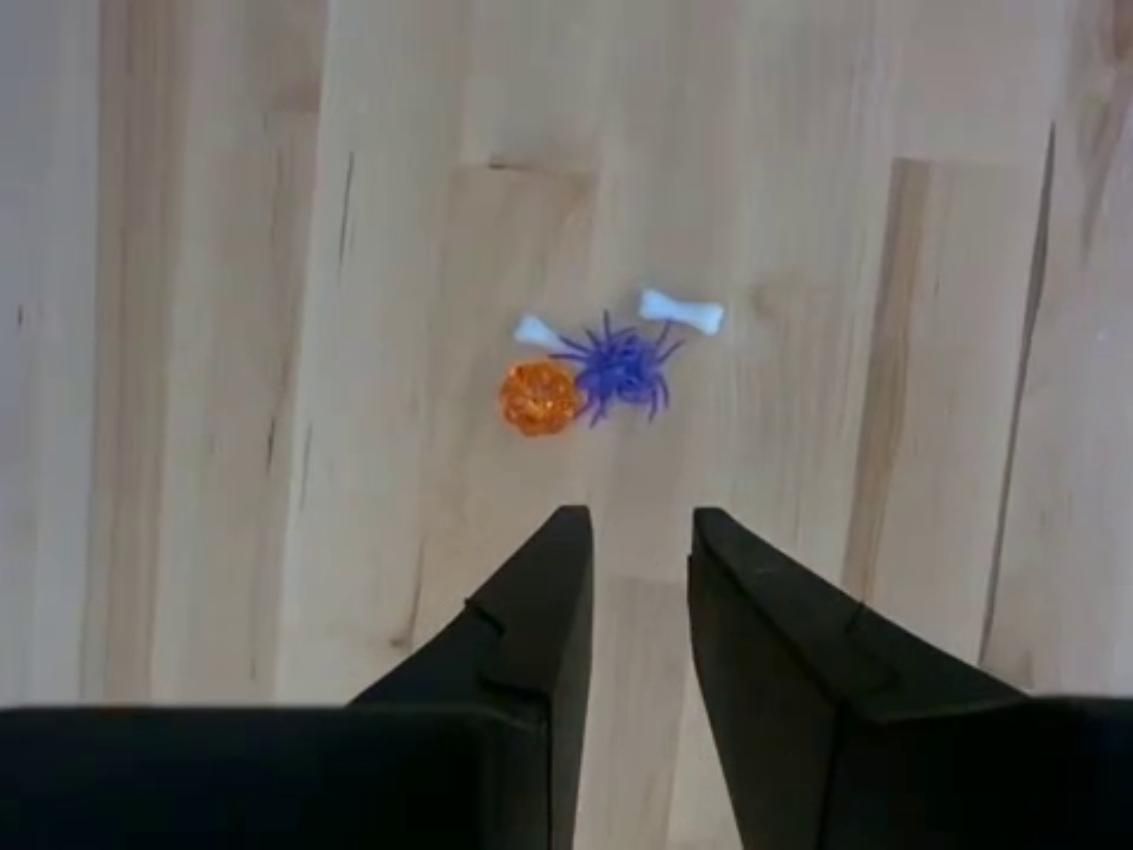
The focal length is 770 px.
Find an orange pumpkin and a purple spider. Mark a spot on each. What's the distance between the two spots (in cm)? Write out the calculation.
Orange pumpkin: pixel (532, 397), depth ≈ 23.4 cm
Purple spider: pixel (617, 367), depth ≈ 23.4 cm
Gap across the image ≈ 2.7 cm
Depth gap = 23.4 − 23.4 = 0.0 cm
Total distance = √(gap across the image² + depth gap²) = √(2.7² + 0.0²) = 2.7 cm
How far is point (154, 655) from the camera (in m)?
0.255
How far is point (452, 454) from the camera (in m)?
0.242
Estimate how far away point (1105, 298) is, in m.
0.222
